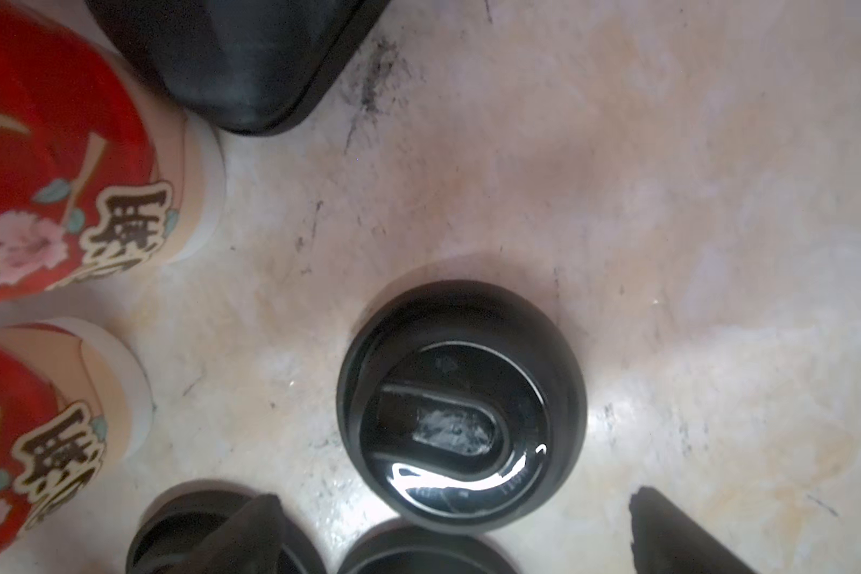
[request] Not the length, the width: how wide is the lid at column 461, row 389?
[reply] Roughly 8.1 cm
